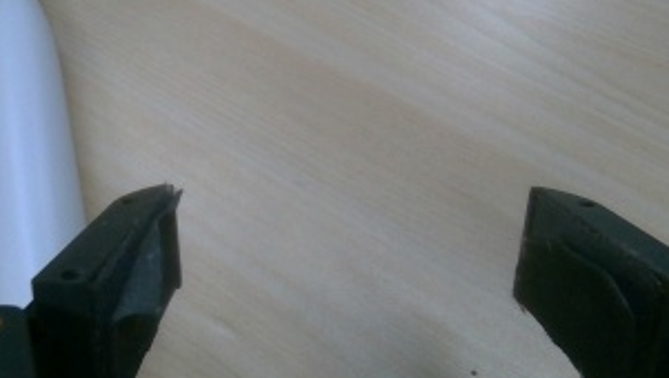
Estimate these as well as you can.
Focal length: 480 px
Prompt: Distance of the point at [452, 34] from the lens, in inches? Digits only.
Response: 7.6

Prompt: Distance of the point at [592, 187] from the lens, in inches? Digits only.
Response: 6.5

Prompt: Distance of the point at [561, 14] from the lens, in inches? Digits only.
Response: 7.9

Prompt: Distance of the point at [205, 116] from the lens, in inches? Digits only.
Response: 6.6

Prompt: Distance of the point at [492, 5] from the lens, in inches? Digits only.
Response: 7.9

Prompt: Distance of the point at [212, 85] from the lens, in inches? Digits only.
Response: 6.9

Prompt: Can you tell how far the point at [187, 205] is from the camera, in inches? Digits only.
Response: 6.0

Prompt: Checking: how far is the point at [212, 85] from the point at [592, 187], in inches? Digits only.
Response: 5.3

